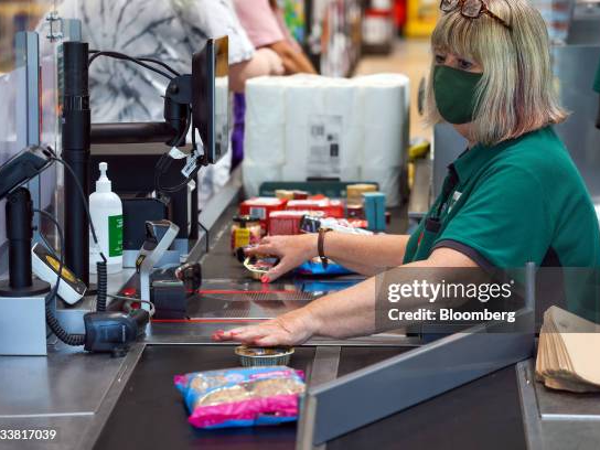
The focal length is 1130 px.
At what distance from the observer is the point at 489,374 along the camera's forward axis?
220 cm

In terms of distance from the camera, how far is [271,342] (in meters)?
2.31

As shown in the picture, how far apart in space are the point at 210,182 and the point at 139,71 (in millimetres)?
561

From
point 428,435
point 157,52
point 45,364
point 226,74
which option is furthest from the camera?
point 157,52

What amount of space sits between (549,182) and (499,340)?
1.41 feet

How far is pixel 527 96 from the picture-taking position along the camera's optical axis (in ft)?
8.18

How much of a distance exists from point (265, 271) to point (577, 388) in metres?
1.27

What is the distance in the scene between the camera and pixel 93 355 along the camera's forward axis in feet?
7.79

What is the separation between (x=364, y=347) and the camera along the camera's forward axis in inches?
95.1

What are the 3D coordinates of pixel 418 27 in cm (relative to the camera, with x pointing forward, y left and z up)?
(1880, -198, 330)

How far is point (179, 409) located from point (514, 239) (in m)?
0.82

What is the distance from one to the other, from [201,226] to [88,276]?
91 centimetres

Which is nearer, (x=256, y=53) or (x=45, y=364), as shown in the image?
(x=45, y=364)

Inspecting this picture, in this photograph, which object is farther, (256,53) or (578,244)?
(256,53)

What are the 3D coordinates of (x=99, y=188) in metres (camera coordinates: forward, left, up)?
(2.91, 0.52, 0.10)

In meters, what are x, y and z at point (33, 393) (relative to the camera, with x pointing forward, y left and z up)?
(2.16, 0.51, -0.32)

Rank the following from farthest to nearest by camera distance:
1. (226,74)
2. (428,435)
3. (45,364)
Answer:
(226,74) > (45,364) > (428,435)

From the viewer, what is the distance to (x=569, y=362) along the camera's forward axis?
2.06 meters

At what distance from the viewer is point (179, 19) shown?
13.9 ft

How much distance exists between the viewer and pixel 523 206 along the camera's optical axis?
2410mm

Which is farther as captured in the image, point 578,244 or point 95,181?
point 95,181

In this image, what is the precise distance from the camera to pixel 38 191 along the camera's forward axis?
2817 millimetres

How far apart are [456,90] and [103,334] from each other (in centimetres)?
94
